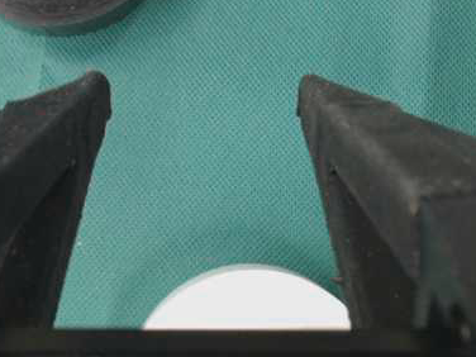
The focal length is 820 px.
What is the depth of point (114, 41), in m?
0.257
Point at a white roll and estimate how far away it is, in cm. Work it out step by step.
Pixel: (247, 301)
Endpoints: (165, 297), (336, 297)
Apparent size = 336 - 165 = 171 px
Physical size: about 4.8 cm
Distance from the camera = focal length * physical size / apparent size = 820 * 4.8 / 171 = 23.0 cm
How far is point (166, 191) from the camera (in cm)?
25.1
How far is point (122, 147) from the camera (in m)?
0.252
